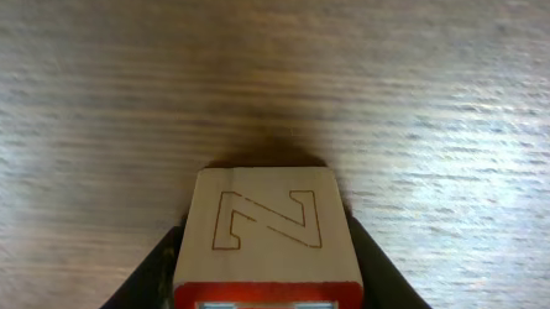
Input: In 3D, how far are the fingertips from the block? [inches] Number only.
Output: 1.3
